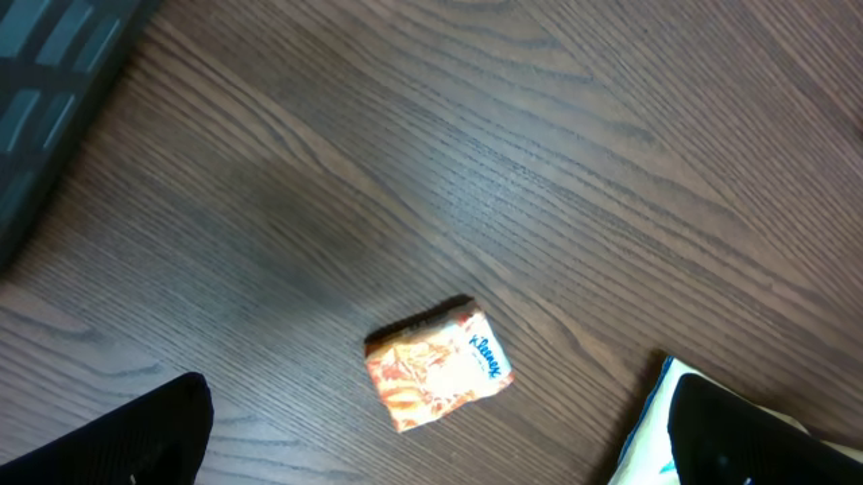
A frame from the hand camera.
How far from the tips of my gripper is the small orange tissue pack?
A. 15.5 cm
B. 8.9 cm
-> A
